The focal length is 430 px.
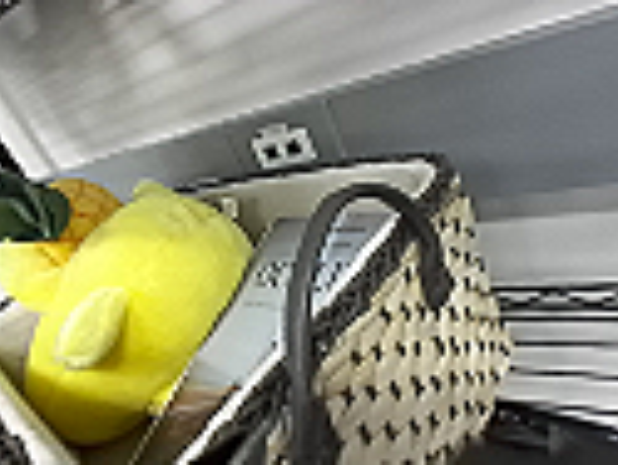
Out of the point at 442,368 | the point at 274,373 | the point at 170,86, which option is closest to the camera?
the point at 274,373

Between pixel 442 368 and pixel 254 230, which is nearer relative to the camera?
pixel 442 368

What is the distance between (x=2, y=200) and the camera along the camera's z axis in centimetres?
33.3

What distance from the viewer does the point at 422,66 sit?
0.346 metres

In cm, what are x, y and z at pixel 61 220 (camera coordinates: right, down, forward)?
(-20.4, -1.0, 36.9)

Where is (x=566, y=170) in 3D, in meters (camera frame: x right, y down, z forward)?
(0.199, -0.048, 0.322)

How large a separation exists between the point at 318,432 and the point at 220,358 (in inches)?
6.16

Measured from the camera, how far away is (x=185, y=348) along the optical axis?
0.352 metres

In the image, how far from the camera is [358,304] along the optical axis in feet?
0.709

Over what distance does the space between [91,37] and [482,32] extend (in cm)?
46.3

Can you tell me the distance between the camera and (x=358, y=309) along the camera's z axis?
21.5 centimetres

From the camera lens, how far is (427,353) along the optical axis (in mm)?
256

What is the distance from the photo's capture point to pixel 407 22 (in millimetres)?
359

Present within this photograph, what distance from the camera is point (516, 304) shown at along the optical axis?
43.5 cm

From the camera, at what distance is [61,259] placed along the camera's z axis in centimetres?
39.7

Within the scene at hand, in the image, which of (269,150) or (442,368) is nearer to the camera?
(442,368)

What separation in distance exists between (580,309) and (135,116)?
57.3 centimetres

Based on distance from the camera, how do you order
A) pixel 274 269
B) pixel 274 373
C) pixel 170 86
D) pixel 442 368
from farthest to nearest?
pixel 170 86
pixel 274 269
pixel 442 368
pixel 274 373

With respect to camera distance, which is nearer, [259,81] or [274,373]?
[274,373]

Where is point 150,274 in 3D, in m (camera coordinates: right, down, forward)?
(-0.124, 0.033, 0.346)

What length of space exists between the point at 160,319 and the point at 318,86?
26.4cm

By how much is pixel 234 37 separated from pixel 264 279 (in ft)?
0.844

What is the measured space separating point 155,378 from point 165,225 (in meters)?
0.124
